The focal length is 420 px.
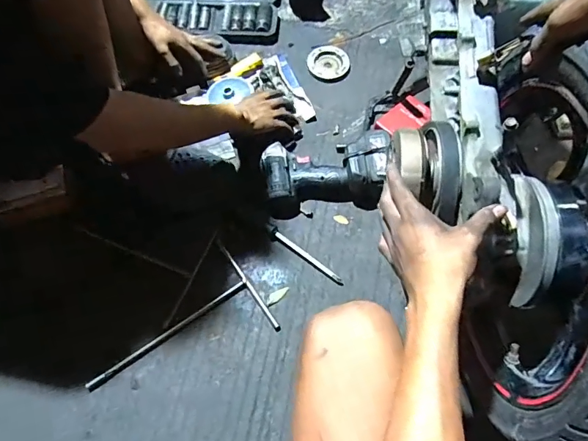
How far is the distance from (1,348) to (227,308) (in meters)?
0.366

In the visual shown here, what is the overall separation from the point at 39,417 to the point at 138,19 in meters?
0.697

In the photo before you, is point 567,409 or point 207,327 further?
point 207,327

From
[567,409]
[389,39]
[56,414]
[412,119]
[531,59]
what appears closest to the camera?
[567,409]

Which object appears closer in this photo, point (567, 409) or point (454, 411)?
point (454, 411)

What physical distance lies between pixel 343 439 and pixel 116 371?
47.8 centimetres

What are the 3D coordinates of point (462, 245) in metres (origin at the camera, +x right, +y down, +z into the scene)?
(0.158, 0.024, 0.396)

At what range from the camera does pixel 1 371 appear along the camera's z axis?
67.4cm

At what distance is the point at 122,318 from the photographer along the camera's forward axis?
0.720 m

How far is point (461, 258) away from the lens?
1.281 ft

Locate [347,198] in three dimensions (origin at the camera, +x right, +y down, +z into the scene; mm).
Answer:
(101, -41, 794)

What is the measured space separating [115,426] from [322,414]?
17.36 inches

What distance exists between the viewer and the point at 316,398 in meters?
0.378

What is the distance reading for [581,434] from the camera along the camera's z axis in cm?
35.2

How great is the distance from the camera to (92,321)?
70.9 cm

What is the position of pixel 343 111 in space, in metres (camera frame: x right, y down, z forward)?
(0.104, -0.230, 0.893)

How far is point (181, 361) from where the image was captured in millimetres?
700

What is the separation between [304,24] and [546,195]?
72.8 cm

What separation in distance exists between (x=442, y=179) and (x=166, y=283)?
19.41 inches

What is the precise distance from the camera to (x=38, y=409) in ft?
2.163

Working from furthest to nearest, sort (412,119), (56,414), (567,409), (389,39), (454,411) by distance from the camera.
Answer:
(389,39) → (412,119) → (56,414) → (567,409) → (454,411)

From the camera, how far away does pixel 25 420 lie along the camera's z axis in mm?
651

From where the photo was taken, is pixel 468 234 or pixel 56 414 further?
pixel 56 414
